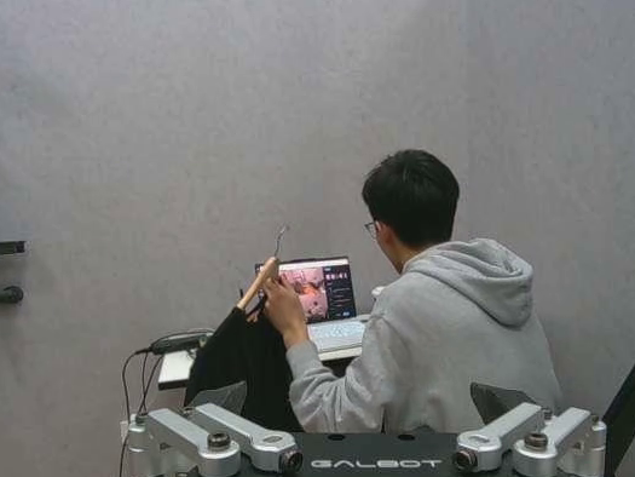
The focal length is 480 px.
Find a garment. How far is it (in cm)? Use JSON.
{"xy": [456, 325], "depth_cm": 82.1}
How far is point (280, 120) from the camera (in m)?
1.74
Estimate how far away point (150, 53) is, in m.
1.60
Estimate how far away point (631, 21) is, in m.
1.20
